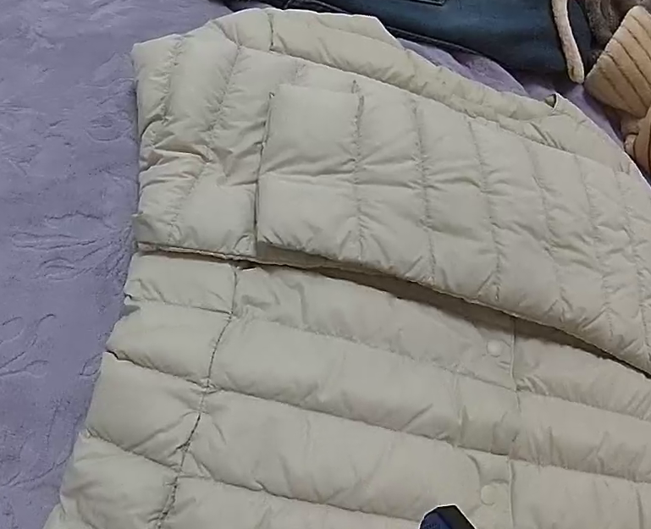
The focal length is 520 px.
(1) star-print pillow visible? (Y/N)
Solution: N
(2) Range to the jacket at 363,457, in centimeters? Reply in plain English.
Solution: The distance from the camera to the jacket at 363,457 comes out to 23.1 centimeters.
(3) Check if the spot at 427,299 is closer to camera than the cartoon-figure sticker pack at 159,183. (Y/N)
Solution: I don't see any cartoon-figure sticker pack in this image.
